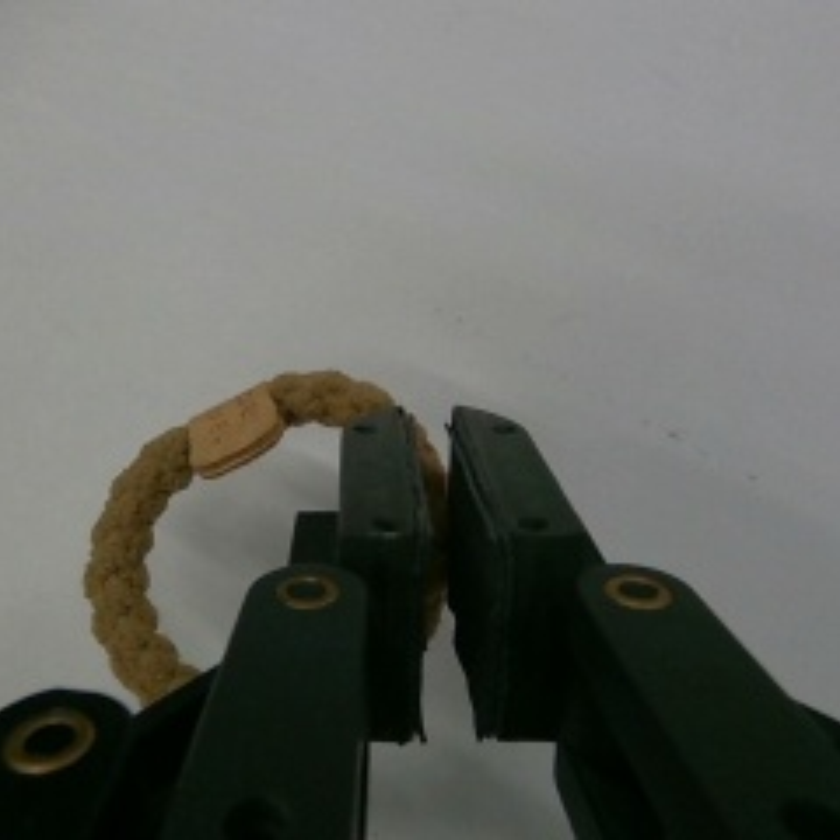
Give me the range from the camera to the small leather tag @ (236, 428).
3.9 inches
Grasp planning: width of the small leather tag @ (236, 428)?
0.5 inches
